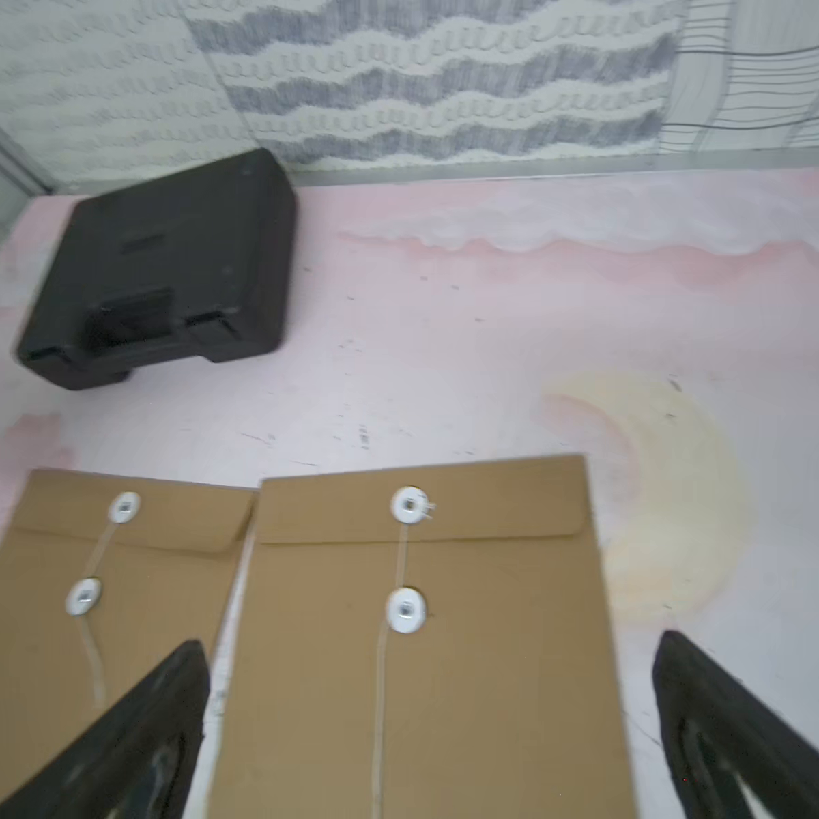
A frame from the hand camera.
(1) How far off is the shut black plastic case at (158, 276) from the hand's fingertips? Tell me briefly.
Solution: That's about 40.2 cm.
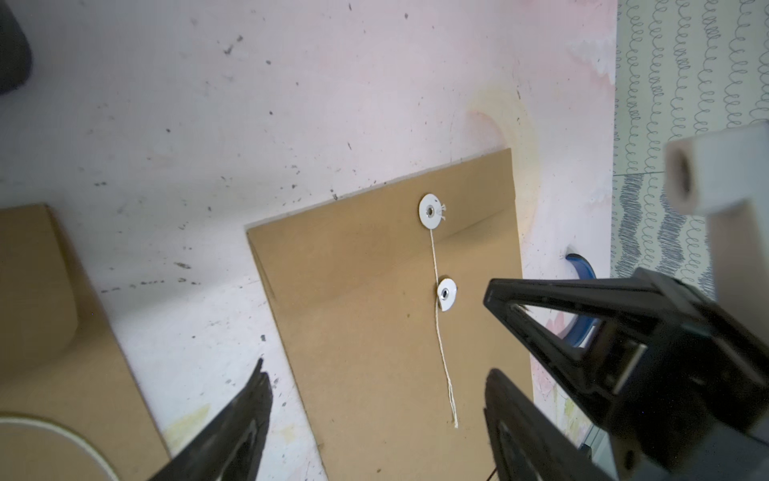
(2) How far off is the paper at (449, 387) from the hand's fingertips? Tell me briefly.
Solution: That's about 15.8 cm.
